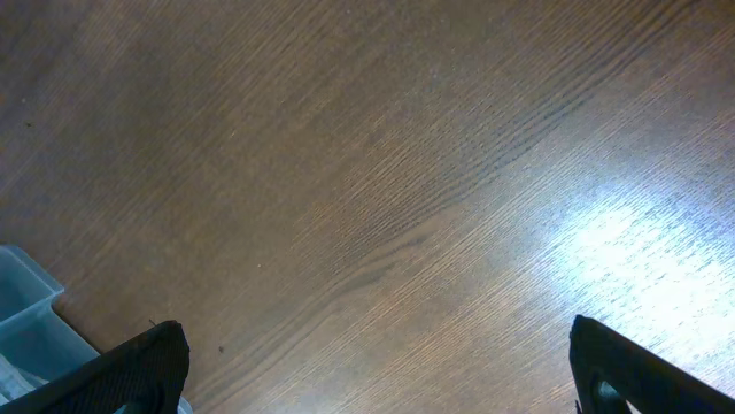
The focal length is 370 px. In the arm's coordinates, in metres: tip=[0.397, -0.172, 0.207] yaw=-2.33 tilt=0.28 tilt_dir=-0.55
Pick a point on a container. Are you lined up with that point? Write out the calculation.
Container: pixel (44, 351)
Spot straight below the gripper: (380, 206)
Gap right in the picture ≈ -0.303 m
Gap up in the picture ≈ -0.137 m
Picture right, in the arm's axes = (cos(yaw), sin(yaw)) = (cos(-2.33), sin(-2.33)) = (-0.688, -0.725)
Picture up, in the arm's axes = (-sin(yaw), cos(yaw)) = (0.725, -0.688)
Move = gap right · picture right + gap up · picture up = -0.303 · (-0.688, -0.725) + (-0.137) · (0.725, -0.688) = (0.109, 0.314) m
Goal = tip + move = (0.397, -0.172) + (0.109, 0.314) = (0.506, 0.142) m
Distance to move = √(0.109² + 0.314²) = 0.332 m
Lined up (within 0.02 m)? 0.332 ≥ 0.02, so no
